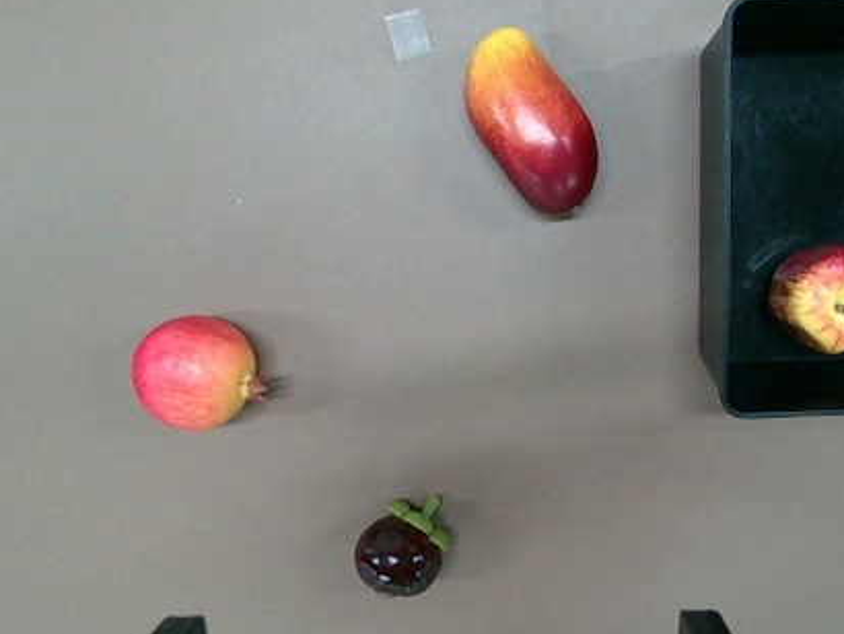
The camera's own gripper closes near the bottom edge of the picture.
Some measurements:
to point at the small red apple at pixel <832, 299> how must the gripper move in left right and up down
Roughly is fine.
22 cm to the right and 5 cm up should do it.

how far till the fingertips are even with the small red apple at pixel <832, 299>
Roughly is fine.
Roughly 34 cm.

